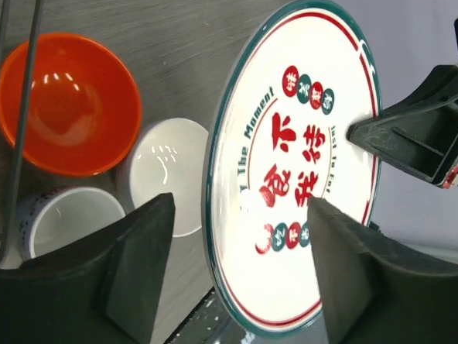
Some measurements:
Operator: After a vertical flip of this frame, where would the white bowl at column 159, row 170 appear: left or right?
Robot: left
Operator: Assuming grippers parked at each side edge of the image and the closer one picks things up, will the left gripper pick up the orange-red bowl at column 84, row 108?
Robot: yes
